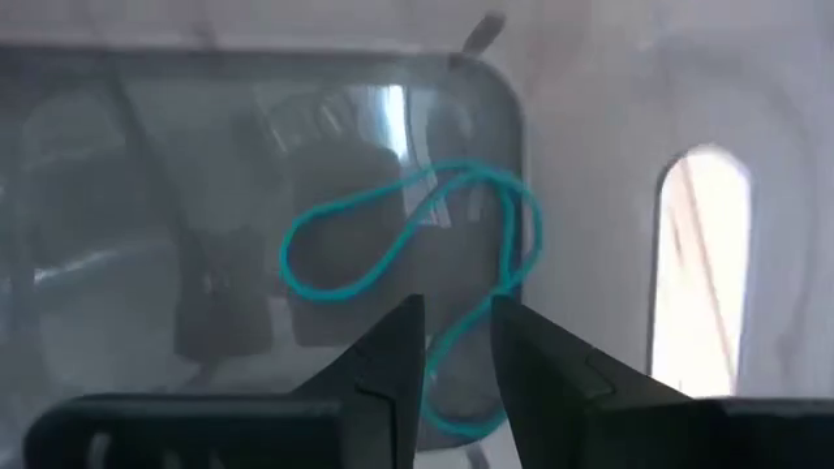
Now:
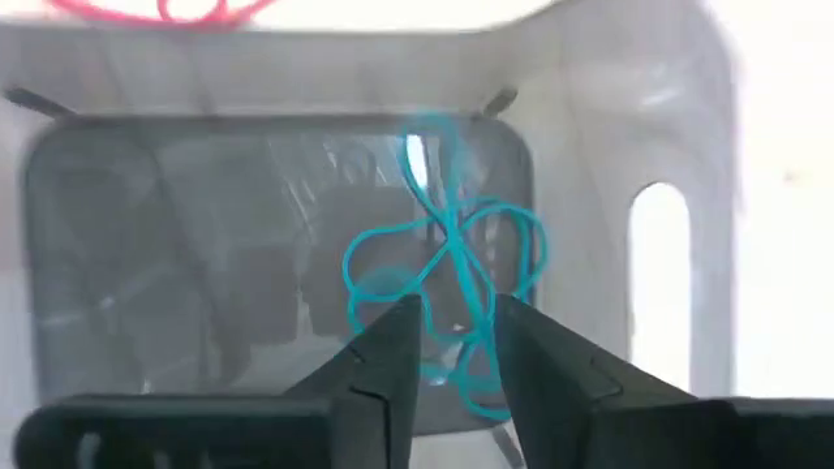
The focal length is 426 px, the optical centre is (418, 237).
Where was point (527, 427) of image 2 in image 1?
on the gripper
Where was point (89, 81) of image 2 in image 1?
out of view
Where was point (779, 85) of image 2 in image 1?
out of view
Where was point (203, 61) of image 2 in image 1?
out of view
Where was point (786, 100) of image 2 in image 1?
out of view
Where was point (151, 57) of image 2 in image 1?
out of view
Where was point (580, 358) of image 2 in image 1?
on the gripper
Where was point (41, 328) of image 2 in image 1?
out of view
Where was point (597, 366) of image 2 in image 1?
on the gripper
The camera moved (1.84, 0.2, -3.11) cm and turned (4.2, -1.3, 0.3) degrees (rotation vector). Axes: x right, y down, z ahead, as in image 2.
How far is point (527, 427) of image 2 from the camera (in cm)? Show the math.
Match in image 1: it moves with the camera, so can't triangulate
Estimated depth ≈ 8.3 cm
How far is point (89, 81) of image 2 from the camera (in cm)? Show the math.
Match in image 1: out of view, so can't triangulate
Estimated depth ≈ 14.3 cm
